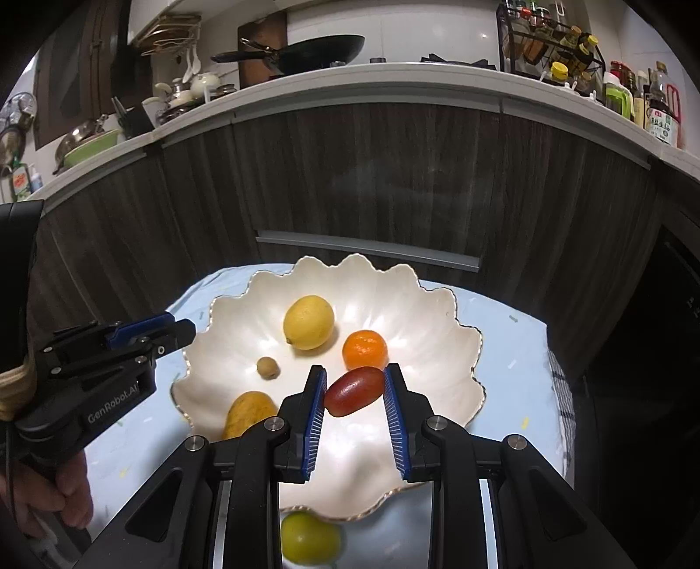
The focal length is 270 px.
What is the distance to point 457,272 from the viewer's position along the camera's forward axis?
563 mm

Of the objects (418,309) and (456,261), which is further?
(456,261)

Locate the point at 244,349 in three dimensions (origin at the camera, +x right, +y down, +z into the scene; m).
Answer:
(-0.125, 0.054, 0.289)

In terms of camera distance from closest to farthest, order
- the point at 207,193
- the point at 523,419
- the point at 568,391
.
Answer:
the point at 523,419, the point at 568,391, the point at 207,193

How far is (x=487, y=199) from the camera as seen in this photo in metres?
0.442

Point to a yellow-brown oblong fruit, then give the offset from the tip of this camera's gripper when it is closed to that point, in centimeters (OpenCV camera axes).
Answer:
[250, 414], offset (-8.7, 5.6, 6.9)

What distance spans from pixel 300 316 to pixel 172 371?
0.189 meters

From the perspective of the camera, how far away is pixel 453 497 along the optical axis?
0.046 metres

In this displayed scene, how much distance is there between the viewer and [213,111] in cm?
46.8

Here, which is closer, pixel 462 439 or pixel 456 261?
pixel 462 439

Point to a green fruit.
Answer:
(309, 539)

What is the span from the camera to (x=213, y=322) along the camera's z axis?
270mm

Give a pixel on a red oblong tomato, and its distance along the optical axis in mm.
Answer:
(355, 390), 107 mm

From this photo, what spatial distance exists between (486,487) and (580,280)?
0.535 meters

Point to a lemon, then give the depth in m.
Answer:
(308, 322), 0.272 m

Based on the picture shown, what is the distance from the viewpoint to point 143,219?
65.2 centimetres

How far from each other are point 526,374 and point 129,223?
3.329 ft

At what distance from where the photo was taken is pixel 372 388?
110mm

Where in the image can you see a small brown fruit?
[267, 367]

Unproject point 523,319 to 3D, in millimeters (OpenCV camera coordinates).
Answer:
(219, 22, 300)

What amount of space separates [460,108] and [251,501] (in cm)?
53.1

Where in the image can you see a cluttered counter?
(394,79)

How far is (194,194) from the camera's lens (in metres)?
0.684
